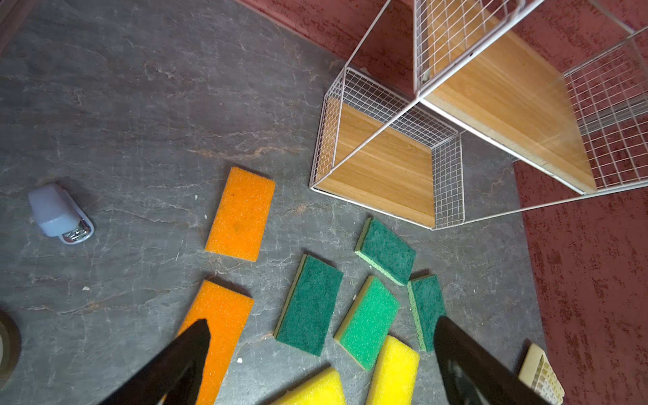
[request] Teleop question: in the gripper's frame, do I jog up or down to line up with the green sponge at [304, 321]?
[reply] down
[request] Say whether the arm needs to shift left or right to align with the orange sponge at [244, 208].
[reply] left
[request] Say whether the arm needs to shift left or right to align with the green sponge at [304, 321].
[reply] left
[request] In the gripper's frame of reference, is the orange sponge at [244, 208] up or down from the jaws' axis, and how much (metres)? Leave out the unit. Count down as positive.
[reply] 0.066
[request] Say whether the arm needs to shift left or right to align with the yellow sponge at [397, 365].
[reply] right
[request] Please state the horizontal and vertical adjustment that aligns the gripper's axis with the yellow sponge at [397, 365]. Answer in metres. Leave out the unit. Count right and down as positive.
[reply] 0.126, 0.300
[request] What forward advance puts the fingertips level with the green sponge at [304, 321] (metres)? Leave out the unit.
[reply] 0.158
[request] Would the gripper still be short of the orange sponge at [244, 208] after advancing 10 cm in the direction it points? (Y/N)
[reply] Y.
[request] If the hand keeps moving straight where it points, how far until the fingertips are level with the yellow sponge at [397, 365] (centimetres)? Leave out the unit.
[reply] 15.6
